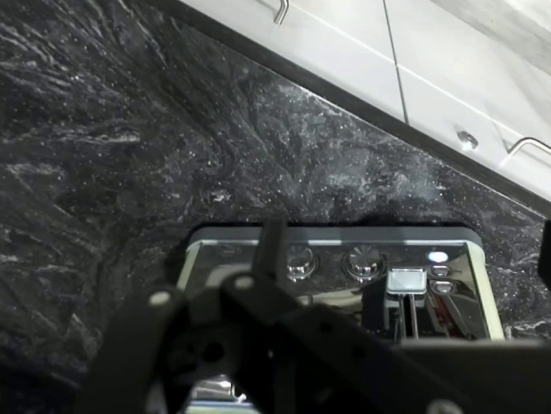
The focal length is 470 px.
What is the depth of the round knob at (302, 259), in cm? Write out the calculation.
Actual span ≈ 2.8 cm
Edges: (302, 246), (302, 279)
Apparent span = 279 - 246 = 33 px
Distance from the camera = focal length · actual span / apparent span = 470 · 2.8 / 33 = 39.9 cm
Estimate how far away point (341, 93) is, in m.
0.385
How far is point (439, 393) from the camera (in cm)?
7.2
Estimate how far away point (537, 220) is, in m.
0.437
